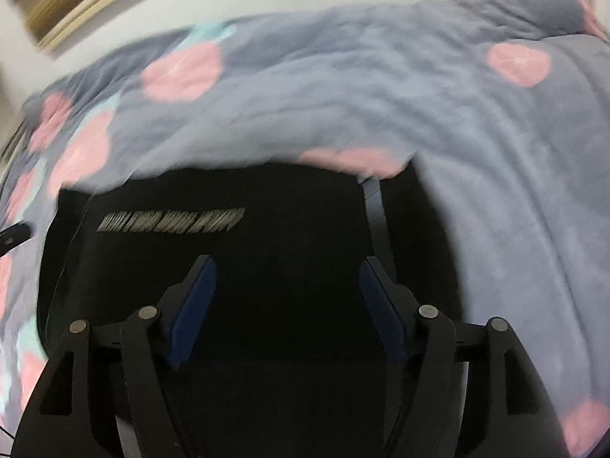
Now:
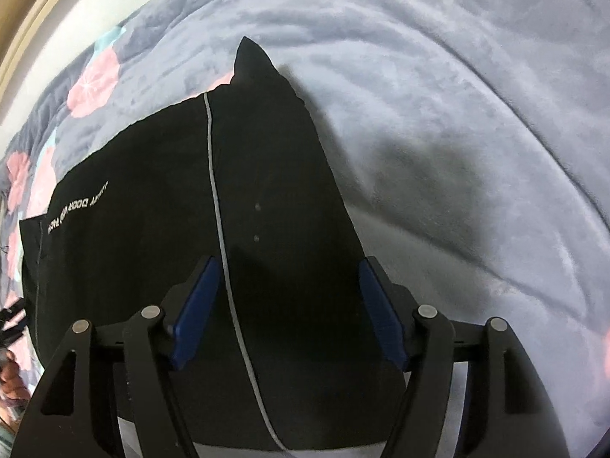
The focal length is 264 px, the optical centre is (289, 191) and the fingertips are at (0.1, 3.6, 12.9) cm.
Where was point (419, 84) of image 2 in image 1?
[509, 226]
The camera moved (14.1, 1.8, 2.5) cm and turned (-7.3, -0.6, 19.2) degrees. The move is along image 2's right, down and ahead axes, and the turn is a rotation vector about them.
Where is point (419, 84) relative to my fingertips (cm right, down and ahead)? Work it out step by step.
Match in image 1: (509, 226)
Lens distortion: too large to triangulate
Depth: about 19.7 cm
Right of the camera: about 11.3 cm
Down from the camera: about -9.3 cm
Offset = (right, down, depth) - fingertips = (11.3, -9.3, 19.7) - (0.1, 3.6, 12.9) = (11.2, -12.9, 6.8) cm
Would the fingertips close on that exact spot? no
